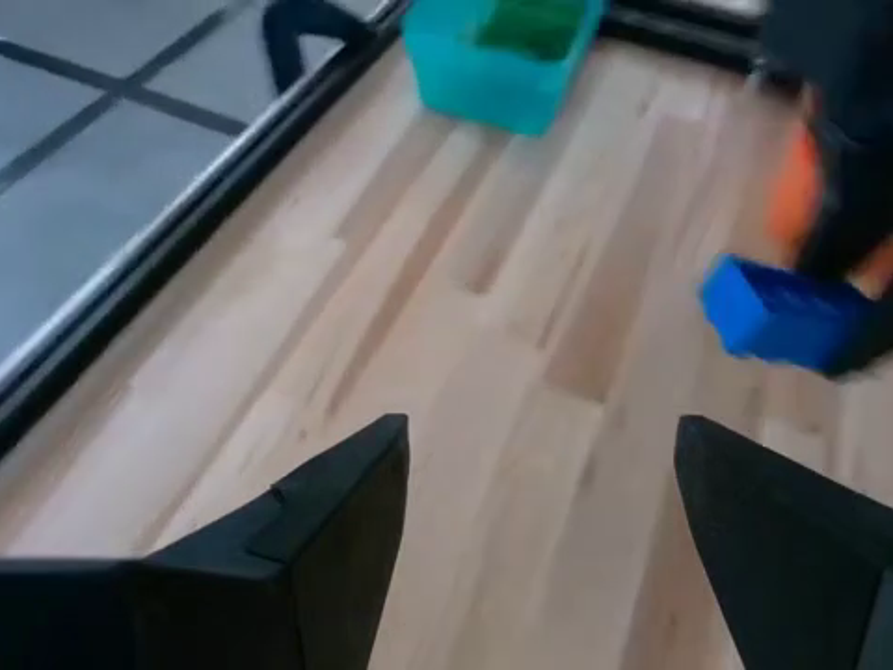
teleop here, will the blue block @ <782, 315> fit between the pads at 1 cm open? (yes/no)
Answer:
No.
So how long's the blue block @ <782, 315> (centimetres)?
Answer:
4.9
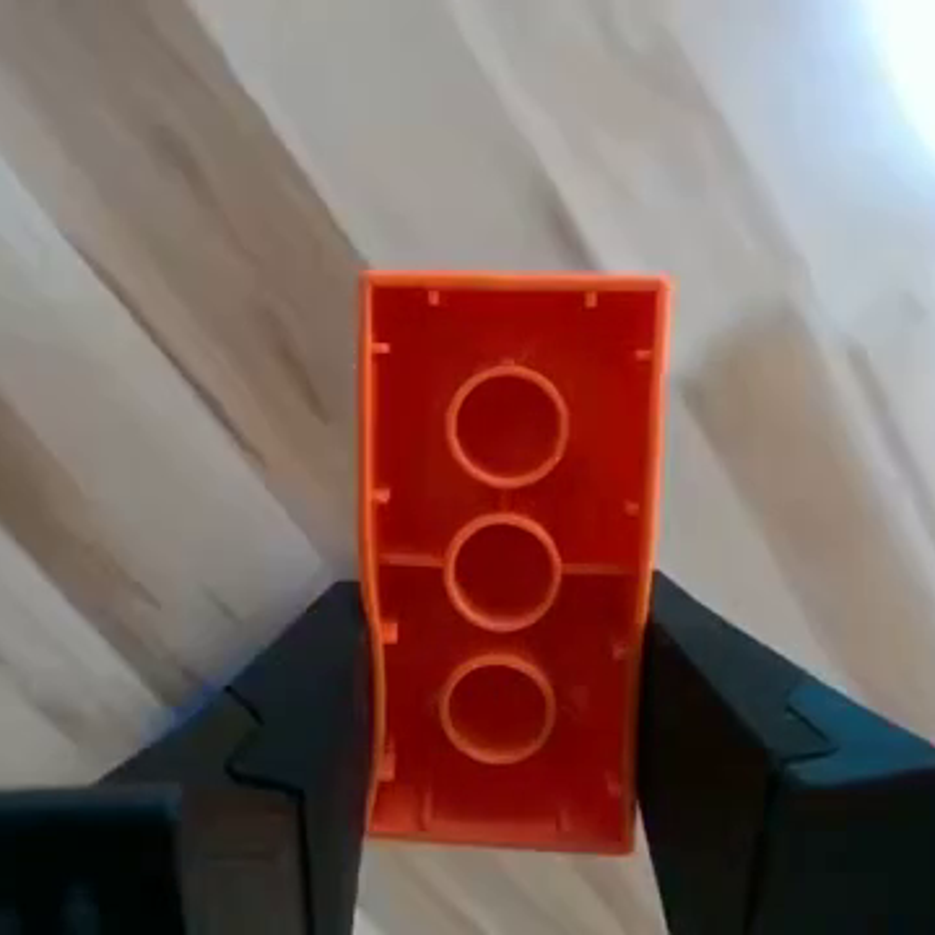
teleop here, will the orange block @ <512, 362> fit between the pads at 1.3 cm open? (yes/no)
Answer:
No.
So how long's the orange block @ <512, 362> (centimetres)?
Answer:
6.2
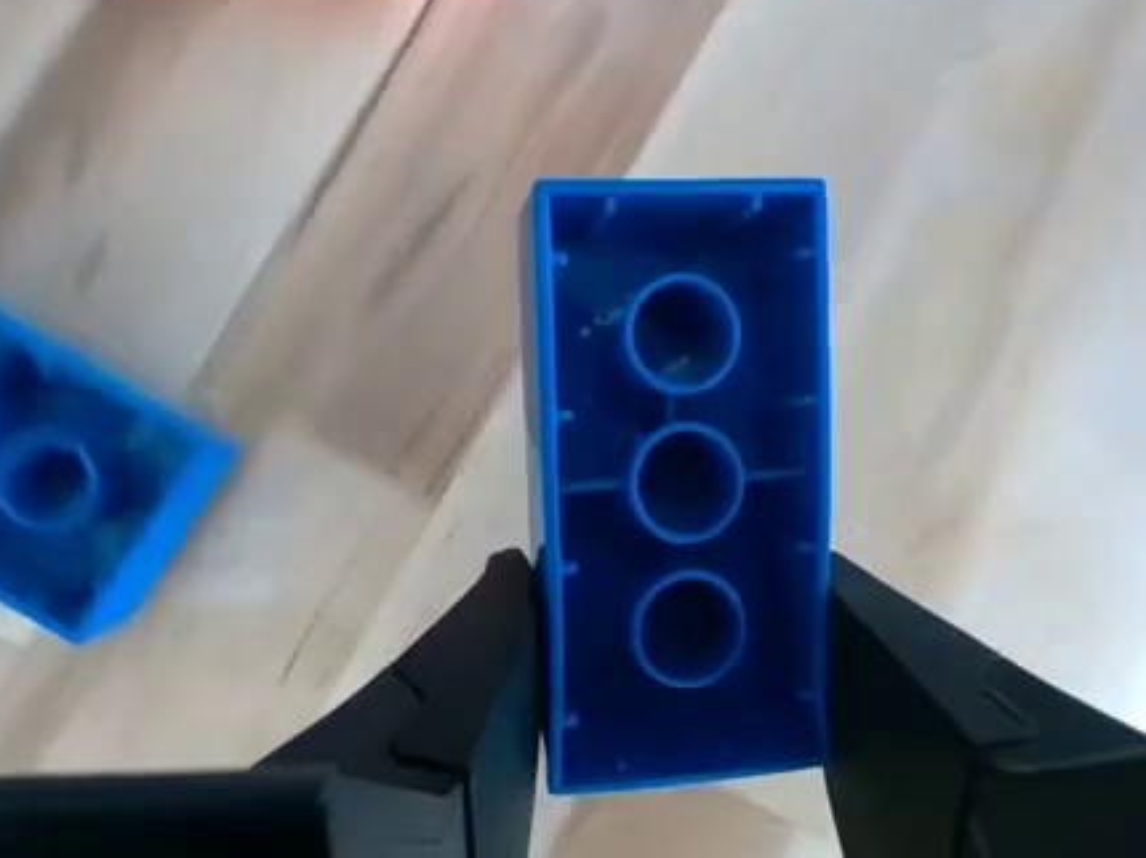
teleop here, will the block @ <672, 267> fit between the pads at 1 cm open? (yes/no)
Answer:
No.
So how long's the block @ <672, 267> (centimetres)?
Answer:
6.1
